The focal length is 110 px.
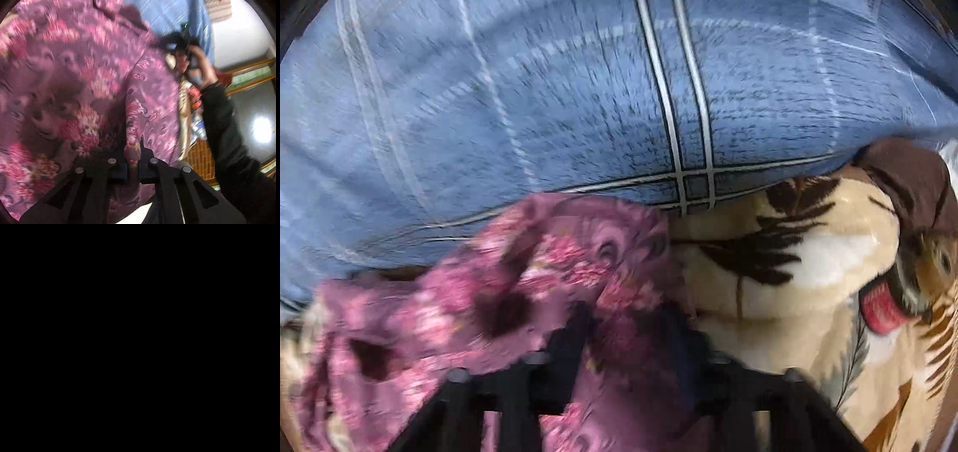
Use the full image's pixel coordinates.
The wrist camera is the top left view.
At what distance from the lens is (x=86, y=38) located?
0.121 metres

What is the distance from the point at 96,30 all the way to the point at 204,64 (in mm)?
258

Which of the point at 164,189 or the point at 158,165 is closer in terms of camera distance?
the point at 164,189

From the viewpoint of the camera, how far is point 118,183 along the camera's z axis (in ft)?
0.211

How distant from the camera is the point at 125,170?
2.91 inches

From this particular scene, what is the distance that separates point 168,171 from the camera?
67 millimetres

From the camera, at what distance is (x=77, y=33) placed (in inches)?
4.13

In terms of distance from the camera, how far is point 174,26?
12.37 inches

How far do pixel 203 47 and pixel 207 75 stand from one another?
18.49 inches

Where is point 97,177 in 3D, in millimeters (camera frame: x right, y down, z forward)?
(-25, 45, 62)

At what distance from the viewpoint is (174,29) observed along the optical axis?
12.87 inches

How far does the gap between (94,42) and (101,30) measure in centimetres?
5.2

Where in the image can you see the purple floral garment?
(86, 77)

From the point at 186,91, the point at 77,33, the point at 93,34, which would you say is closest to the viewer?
the point at 77,33

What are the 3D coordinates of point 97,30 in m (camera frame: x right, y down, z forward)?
(-0.067, -0.152, 0.143)

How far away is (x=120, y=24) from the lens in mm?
210

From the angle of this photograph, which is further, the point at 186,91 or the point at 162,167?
the point at 186,91

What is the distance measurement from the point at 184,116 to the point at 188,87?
0.305 meters
